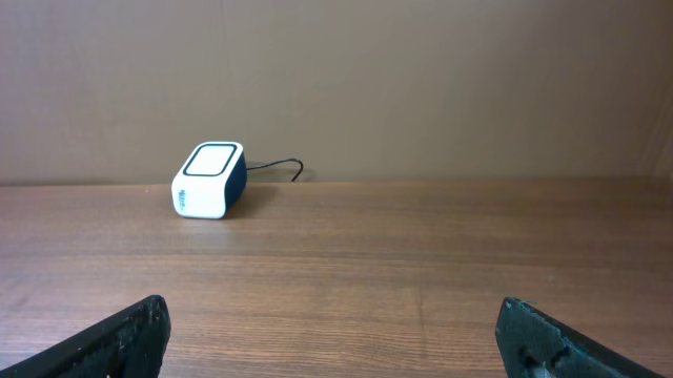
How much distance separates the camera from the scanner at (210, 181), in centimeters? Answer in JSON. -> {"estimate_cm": 51.6}
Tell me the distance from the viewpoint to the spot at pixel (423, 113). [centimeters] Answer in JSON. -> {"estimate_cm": 59.6}
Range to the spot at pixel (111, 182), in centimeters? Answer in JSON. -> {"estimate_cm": 69.5}
